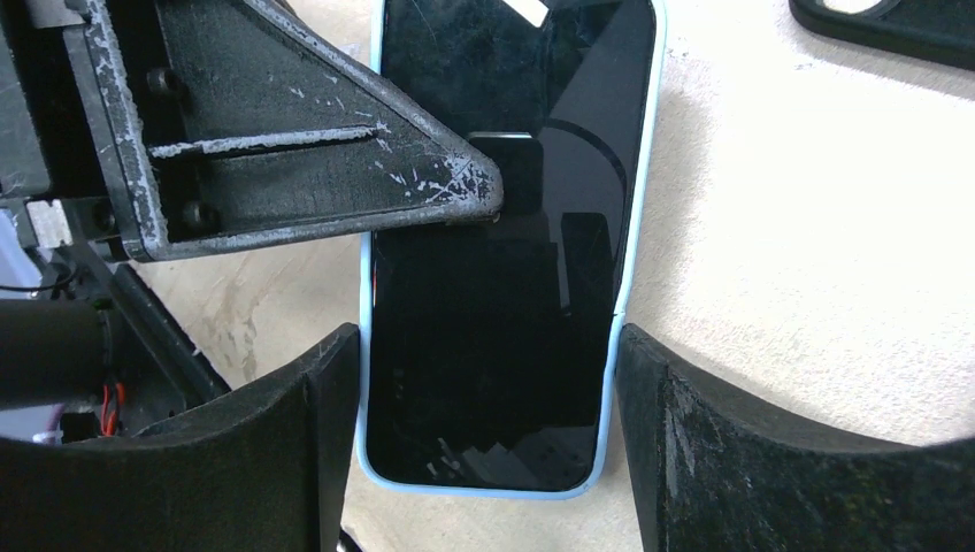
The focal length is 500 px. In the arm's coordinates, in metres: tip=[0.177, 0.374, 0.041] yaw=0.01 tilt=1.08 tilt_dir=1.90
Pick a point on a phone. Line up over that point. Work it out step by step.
Phone: pixel (492, 298)
Going straight down, the gripper lands at: (491, 335)
Error right in the image ≈ 0.008 m
Error up in the image ≈ 0.010 m
Image right, in the arm's axes = (cos(yaw), sin(yaw)) = (cos(0.01), sin(0.01)) = (1.000, 0.010)
Image up, in the arm's axes = (-sin(yaw), cos(yaw)) = (-0.010, 1.000)
Move = error right * image right + error up * image up = 0.008 * (1.000, 0.010) + 0.010 * (-0.010, 1.000) = (0.008, 0.010) m
Target = tip + move = (0.177, 0.374) + (0.008, 0.010) = (0.185, 0.384) m
Length of the move = sqrt(0.008^2 + 0.010^2) = 0.013 m
Lined up already (within 0.02 m)? 0.013 < 0.02, so yes
